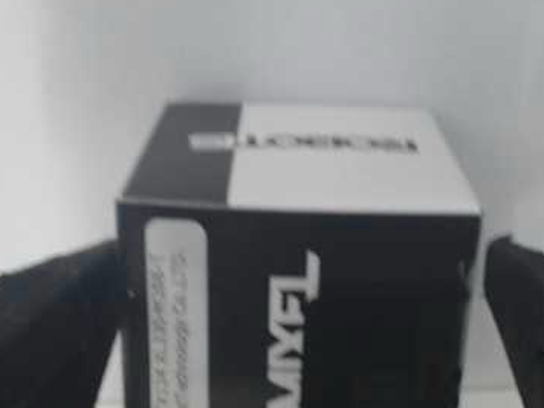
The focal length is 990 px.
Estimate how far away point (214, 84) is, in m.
0.181
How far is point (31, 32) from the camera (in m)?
0.178
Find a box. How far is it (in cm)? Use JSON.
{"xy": [300, 237], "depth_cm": 13.2}
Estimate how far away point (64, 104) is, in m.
0.182
